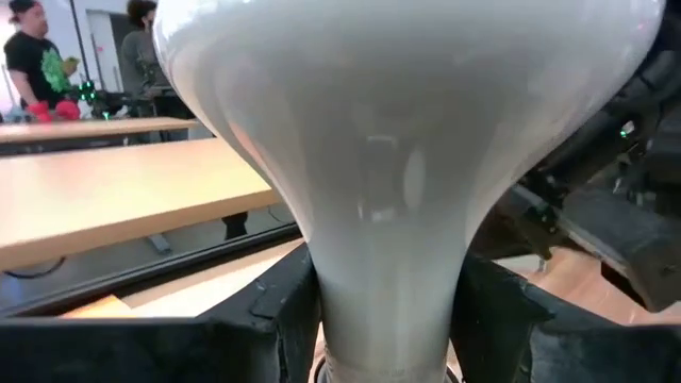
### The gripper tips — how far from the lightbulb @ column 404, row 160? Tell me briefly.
Roughly 62 mm.

